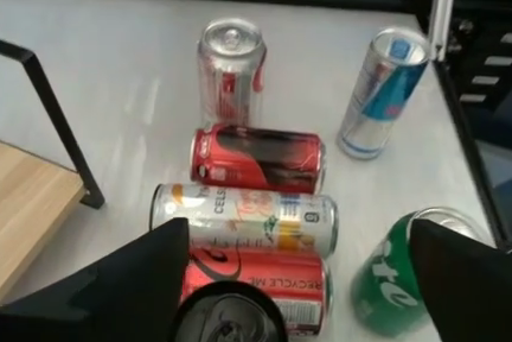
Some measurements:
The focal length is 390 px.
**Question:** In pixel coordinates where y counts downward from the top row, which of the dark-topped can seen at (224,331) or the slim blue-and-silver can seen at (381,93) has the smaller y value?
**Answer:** the slim blue-and-silver can

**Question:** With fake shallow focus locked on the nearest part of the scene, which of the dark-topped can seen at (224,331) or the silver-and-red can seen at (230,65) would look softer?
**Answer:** the silver-and-red can

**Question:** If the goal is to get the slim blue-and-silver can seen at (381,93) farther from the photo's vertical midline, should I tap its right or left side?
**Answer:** left

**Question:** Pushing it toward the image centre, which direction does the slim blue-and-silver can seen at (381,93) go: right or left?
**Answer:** left

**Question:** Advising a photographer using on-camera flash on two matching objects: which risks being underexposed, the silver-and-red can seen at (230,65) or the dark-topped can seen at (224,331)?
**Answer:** the silver-and-red can

